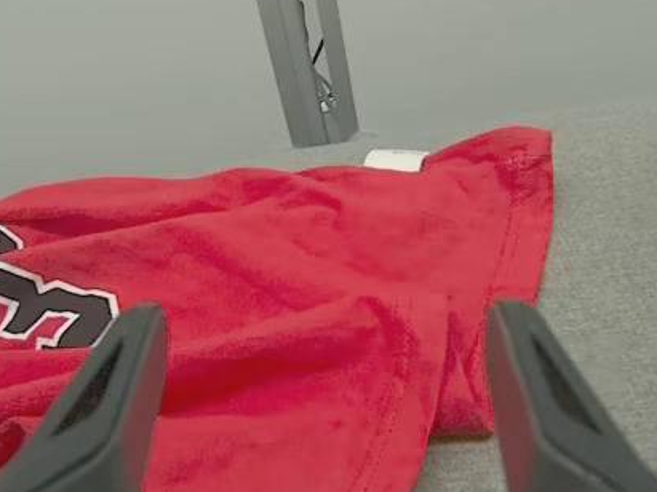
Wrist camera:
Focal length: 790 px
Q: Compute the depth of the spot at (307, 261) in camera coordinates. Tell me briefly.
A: Looks like 29.5cm.
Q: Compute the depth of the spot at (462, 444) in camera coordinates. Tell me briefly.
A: Looks like 22.6cm.
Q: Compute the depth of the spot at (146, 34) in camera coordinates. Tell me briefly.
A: Looks like 71.0cm.
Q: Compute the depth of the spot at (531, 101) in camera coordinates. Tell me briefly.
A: Looks like 73.7cm.
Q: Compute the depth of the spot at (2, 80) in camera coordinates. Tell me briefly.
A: Looks like 73.2cm.
